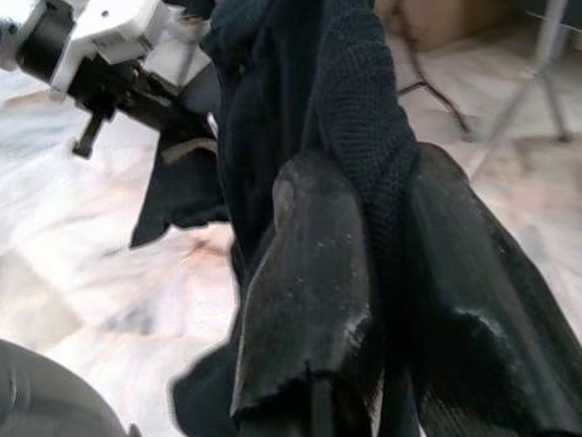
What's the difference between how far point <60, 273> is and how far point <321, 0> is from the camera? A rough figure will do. ~98 cm
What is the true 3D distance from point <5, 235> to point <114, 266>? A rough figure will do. ~32 cm
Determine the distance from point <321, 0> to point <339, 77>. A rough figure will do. ~3 cm
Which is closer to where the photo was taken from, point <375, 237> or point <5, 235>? point <375, 237>
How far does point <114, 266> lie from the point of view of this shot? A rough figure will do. ~109 cm
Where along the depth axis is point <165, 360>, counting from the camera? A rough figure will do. ~92 cm
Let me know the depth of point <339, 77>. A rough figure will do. ~9 cm
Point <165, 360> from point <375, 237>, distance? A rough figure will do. ~92 cm
